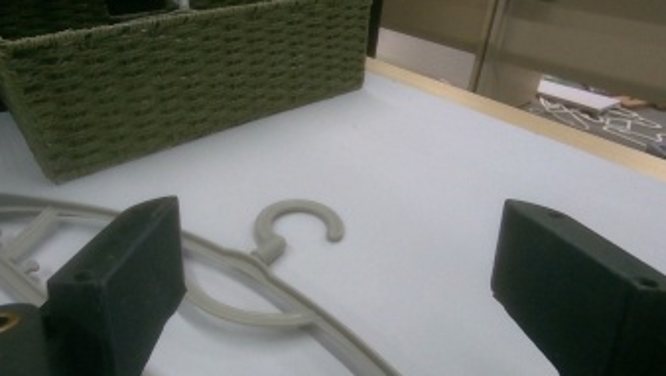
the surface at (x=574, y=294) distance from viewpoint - 3.1 in
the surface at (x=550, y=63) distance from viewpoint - 65.9 in
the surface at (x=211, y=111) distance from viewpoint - 16.6 in
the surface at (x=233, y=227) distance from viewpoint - 12.5 in
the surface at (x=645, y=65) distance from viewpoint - 57.6 in
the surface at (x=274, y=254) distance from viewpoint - 11.4 in
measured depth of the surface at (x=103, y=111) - 13.7 in
